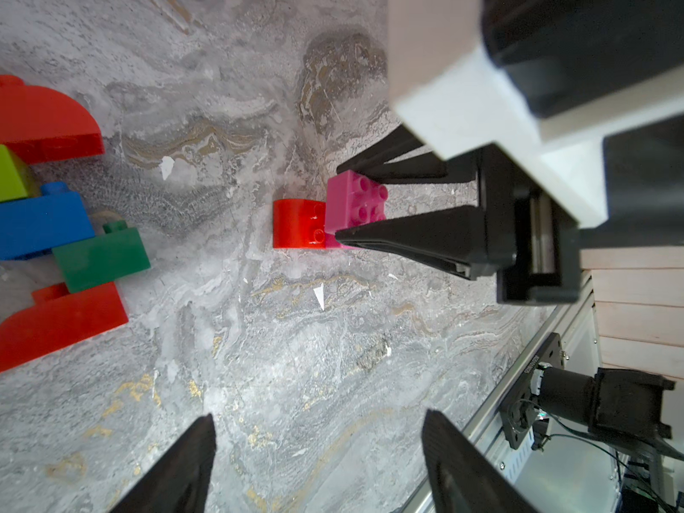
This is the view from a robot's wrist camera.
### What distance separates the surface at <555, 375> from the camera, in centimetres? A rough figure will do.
About 43 cm.

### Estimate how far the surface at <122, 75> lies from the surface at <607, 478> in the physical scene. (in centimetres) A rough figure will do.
About 105 cm.

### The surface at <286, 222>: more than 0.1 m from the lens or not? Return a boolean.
True

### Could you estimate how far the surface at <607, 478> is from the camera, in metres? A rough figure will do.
About 0.69 m.

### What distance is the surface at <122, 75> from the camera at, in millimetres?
About 147 mm.

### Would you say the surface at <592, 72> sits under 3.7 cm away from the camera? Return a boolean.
False

